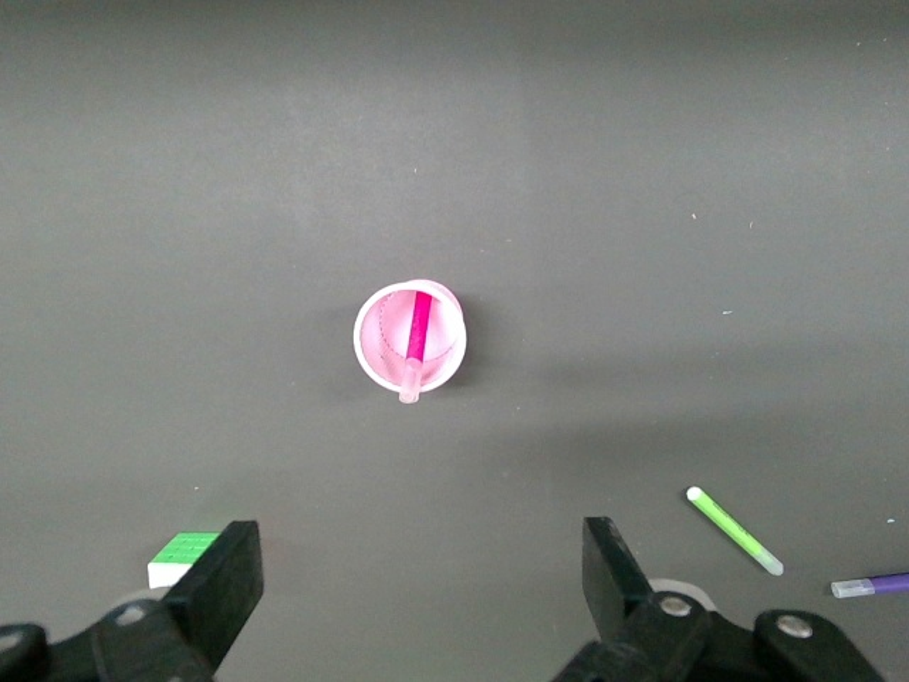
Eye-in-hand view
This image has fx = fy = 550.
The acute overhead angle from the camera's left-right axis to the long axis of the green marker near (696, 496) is 42 degrees.
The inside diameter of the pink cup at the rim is 81 mm.
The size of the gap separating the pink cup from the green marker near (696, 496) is 277 mm.
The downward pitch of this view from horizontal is 80 degrees.
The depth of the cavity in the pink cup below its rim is 95 mm.
